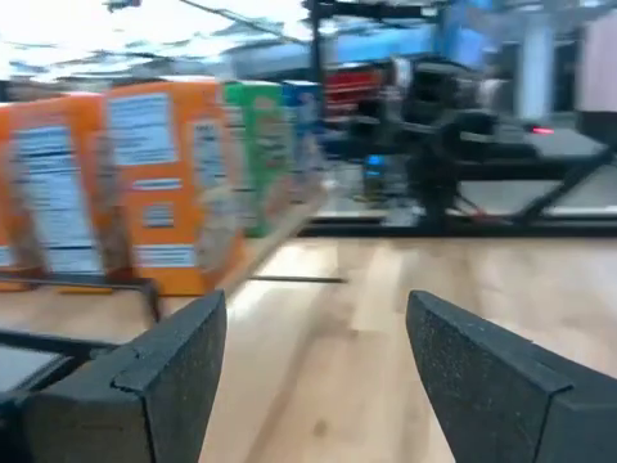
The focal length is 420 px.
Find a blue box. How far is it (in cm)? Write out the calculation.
Position in the image: (304, 91)
Endpoints: (301, 81), (308, 198)
Span in pixels = √((308 - 301)² + (198 - 81)²) = 117 px
Physical span ≈ 12.2 cm
Depth = focal length × physical span / span in pixels = 420 × 12.2 / 117 = 43.8 cm
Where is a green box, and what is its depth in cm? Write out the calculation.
Position in the image: (255, 107)
Endpoints: (252, 81), (272, 228)
Span in pixels = √((272 - 252)² + (228 - 81)²) = 148 px
Physical span ≈ 12.1 cm
Depth = focal length × physical span / span in pixels = 420 × 12.1 / 148 = 34.3 cm
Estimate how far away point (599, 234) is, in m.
0.646
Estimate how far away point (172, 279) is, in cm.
24.6
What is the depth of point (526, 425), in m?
0.063
